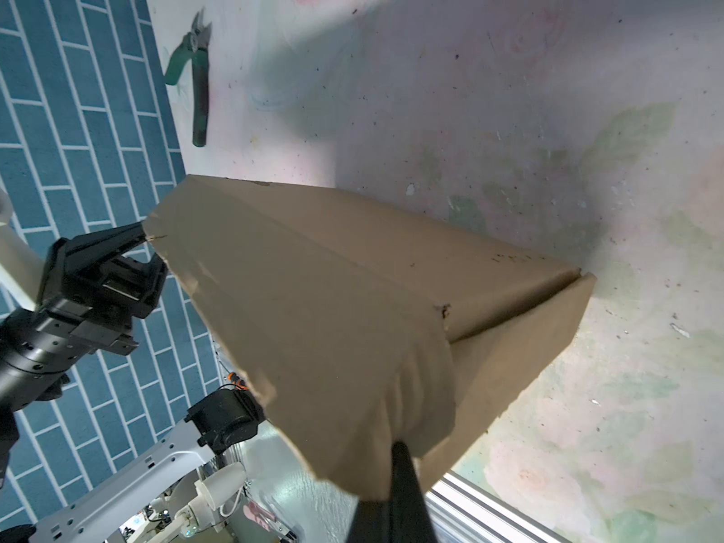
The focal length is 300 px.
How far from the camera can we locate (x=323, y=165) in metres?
0.386

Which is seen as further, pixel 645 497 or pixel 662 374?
pixel 645 497

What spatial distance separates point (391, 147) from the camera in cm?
31.0

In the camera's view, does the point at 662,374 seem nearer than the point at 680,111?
No

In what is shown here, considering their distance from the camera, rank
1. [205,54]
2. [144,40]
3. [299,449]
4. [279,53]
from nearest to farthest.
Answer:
[299,449] → [279,53] → [205,54] → [144,40]

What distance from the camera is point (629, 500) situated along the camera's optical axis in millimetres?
227

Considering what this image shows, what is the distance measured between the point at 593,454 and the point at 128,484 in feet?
1.848

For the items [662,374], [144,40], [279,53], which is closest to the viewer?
[662,374]

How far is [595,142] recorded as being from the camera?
0.197 metres

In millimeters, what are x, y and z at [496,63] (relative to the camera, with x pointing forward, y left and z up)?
(229, -103, 147)

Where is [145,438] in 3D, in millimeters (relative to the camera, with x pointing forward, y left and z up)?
(746, 503, -368)

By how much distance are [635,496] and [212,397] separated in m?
0.564

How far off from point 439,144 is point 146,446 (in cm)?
89.6

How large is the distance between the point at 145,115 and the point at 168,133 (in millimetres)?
44

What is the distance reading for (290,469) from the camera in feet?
2.282

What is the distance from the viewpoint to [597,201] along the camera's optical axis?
0.203 metres

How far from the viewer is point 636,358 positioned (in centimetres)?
20.5

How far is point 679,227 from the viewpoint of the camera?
0.176m

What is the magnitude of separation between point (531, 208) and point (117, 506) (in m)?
0.596

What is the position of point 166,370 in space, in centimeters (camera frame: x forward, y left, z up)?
(76.1, 46.1, -22.3)

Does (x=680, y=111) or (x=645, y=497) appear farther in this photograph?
(x=645, y=497)

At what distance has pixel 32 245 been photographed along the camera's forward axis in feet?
1.930

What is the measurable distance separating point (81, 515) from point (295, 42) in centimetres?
61.0
